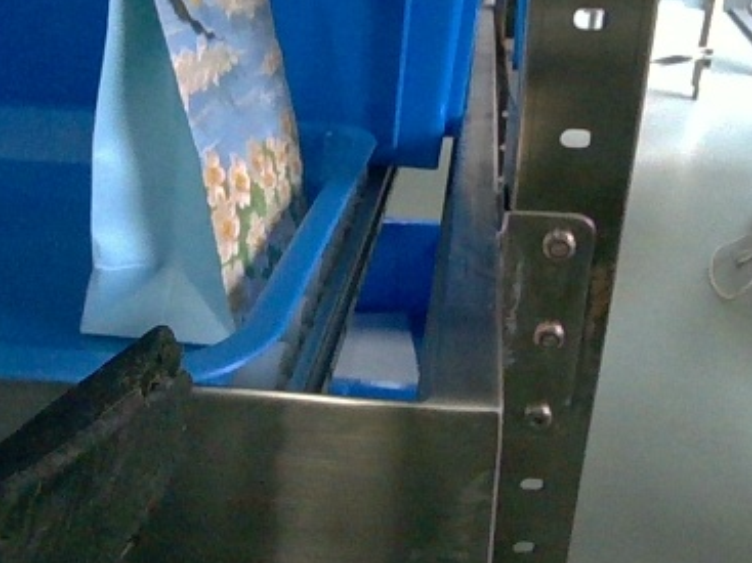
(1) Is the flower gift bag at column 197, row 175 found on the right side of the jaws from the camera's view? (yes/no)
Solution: no
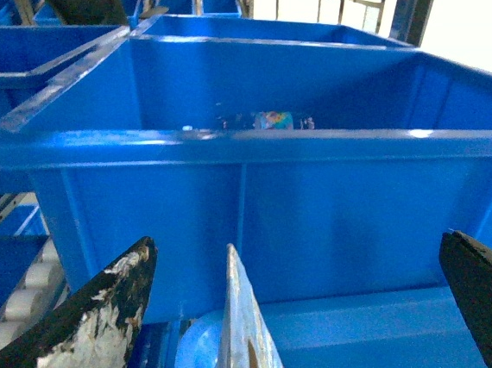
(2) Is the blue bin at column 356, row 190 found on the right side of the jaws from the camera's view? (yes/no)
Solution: yes
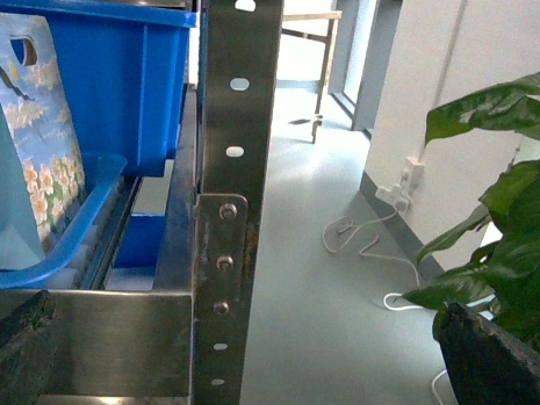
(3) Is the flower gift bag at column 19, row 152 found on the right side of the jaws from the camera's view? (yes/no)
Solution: no
